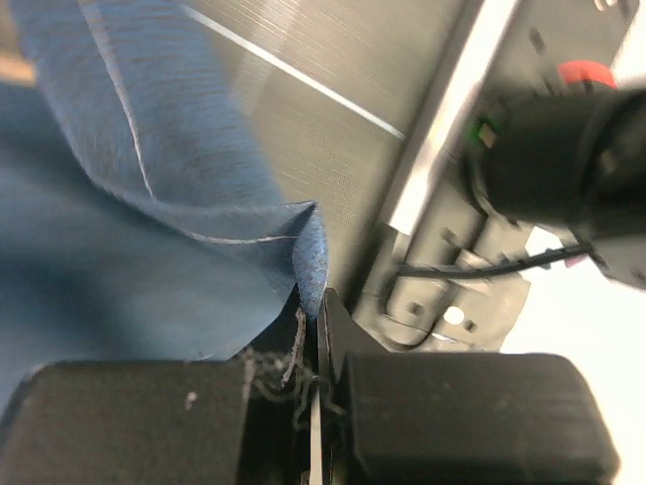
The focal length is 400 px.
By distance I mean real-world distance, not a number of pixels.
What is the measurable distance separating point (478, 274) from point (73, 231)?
178 mm

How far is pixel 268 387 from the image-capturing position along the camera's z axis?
4.1 cm

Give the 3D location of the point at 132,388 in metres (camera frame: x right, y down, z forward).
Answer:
(-0.016, 0.012, 0.032)

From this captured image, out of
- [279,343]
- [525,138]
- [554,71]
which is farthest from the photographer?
[554,71]

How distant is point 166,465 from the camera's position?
0.093 ft

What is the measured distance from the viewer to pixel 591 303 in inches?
10.50

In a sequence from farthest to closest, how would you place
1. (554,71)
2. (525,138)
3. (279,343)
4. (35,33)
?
(554,71), (525,138), (35,33), (279,343)

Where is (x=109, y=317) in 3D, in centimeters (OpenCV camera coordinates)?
(-8.5, 2.9, 15.6)

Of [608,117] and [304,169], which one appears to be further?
[304,169]

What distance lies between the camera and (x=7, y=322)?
0.141 m

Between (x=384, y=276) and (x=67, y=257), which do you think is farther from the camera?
(x=384, y=276)

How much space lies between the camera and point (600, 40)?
0.198 metres

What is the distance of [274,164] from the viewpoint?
0.552ft

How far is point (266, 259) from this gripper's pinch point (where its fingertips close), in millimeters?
29

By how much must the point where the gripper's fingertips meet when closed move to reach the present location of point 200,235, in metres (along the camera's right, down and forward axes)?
(-0.047, -0.022, 0.011)

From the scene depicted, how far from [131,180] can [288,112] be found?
0.221ft

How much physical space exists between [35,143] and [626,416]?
1.346 feet

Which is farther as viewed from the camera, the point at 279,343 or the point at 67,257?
the point at 67,257

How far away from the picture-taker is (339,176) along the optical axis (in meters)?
0.180

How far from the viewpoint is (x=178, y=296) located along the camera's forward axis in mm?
164

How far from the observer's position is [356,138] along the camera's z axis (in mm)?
178

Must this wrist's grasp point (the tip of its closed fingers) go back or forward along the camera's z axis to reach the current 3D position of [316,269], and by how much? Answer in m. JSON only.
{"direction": "back", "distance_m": 0.023}

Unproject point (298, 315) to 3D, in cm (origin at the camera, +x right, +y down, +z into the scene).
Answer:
(-0.7, 1.9, 10.9)

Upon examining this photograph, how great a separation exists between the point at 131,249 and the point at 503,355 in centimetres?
14.9

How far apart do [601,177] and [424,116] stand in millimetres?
82

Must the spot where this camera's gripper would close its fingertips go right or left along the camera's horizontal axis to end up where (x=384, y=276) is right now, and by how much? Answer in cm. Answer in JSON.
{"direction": "right", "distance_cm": 3.3}

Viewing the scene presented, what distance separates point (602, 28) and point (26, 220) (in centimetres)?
27.0
